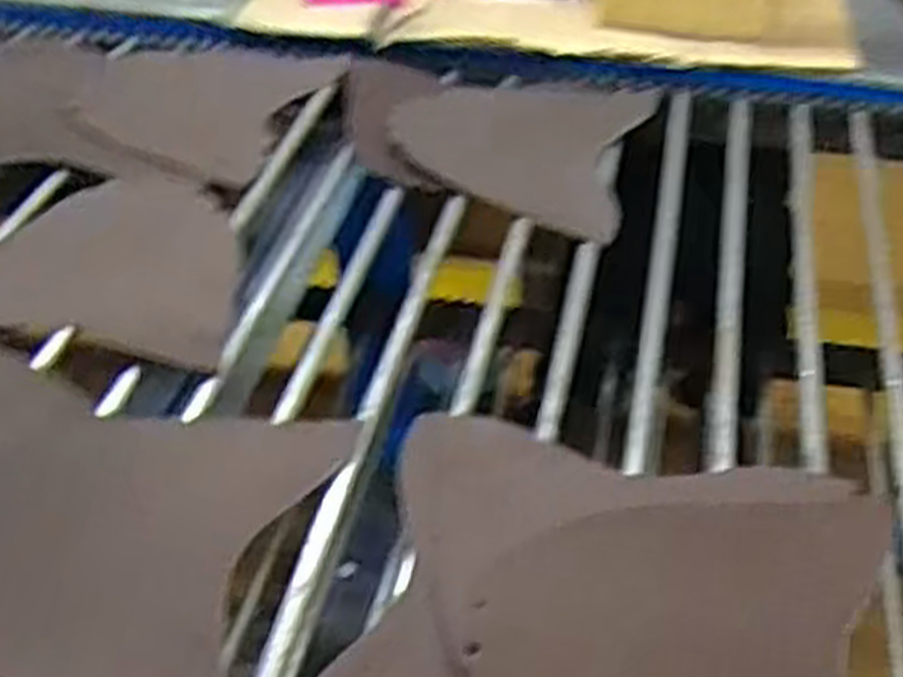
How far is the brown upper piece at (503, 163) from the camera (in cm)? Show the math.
Edges: (381, 124), (616, 200)
Physical span ≈ 22.3 cm
Apparent span = sqrt((616 - 381)^2 + (200 - 124)^2) = 247 px
Focal length ≈ 1080 px
Depth = focal length * physical span / apparent span = 1080 * 22.3 / 247 = 97.5 cm
